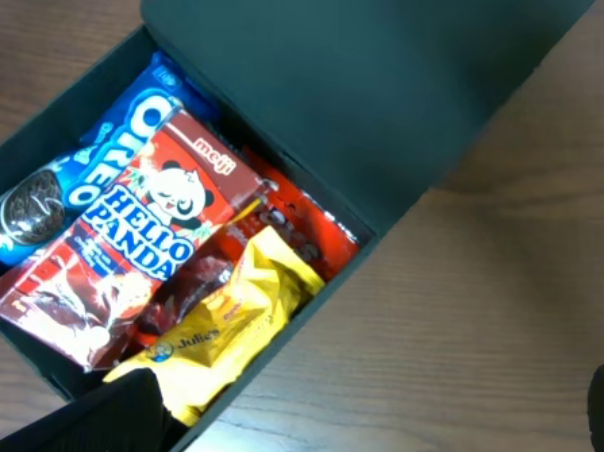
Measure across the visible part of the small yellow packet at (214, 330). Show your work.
Real size ~ 4.4 cm
Edges: (193, 309), (247, 364)
Size in pixels = sqrt((247 - 193)**2 + (364 - 309)**2) = 77 px
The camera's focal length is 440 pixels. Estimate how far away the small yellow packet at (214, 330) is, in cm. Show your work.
Distance from the camera = focal length * real size / size in pixels = 440 * 4.4 / 77 = 25.1 cm
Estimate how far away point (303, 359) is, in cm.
31.9
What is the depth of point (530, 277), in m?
0.340
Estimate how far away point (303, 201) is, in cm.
27.7
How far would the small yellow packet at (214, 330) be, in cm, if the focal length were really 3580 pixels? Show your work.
Distance from the camera = focal length * real size / size in pixels = 3580 * 4.4 / 77 = 204.6 cm
